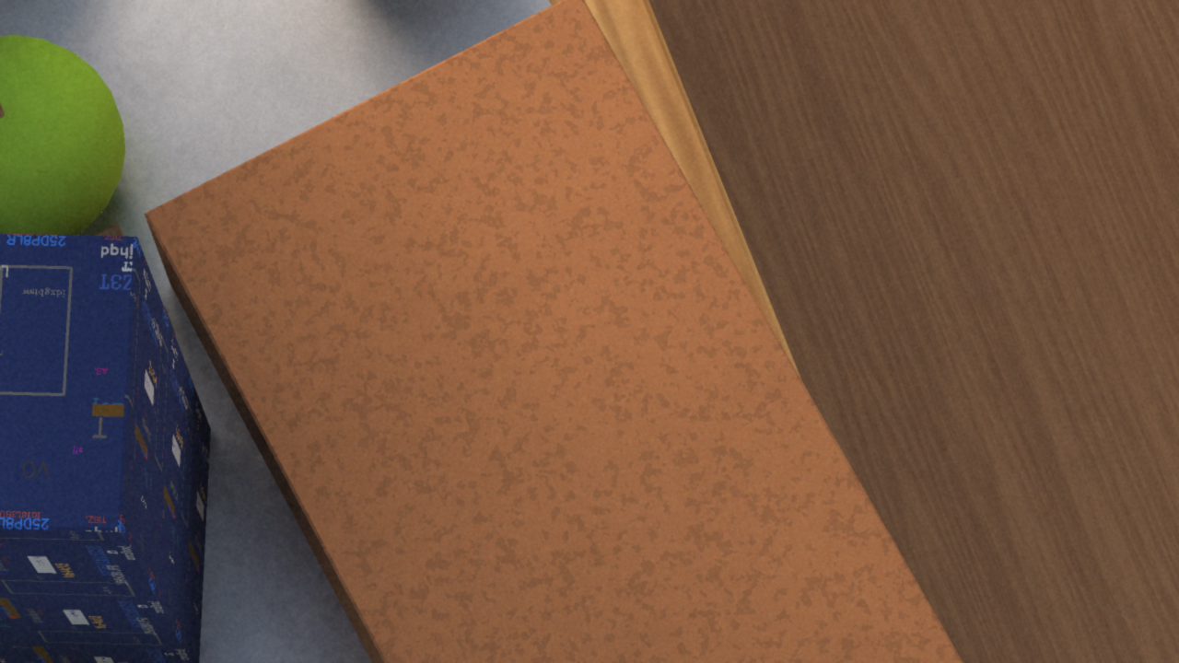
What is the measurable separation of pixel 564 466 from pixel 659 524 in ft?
0.101

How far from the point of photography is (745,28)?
213.4 cm

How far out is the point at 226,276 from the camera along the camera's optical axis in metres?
1.110

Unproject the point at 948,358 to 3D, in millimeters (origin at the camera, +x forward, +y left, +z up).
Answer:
(2088, -186, -14)

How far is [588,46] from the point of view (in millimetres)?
1128

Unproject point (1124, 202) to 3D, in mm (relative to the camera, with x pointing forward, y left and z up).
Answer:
(2110, -281, 68)

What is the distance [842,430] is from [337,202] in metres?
0.987

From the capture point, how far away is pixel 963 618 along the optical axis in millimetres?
2053

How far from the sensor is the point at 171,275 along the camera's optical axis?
1.146 metres

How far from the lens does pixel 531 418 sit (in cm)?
110.0

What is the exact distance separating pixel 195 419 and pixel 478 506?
9.2 centimetres

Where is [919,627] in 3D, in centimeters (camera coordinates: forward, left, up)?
(108.6, -8.9, -8.0)

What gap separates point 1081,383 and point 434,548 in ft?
3.407

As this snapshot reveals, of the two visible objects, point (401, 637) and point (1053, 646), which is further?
point (1053, 646)

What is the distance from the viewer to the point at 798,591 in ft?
3.570

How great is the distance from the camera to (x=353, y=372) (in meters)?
1.103

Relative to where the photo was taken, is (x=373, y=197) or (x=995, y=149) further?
(x=995, y=149)

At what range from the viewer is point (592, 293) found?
1.109 meters

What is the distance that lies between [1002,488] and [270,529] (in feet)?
3.124

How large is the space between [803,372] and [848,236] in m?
0.078
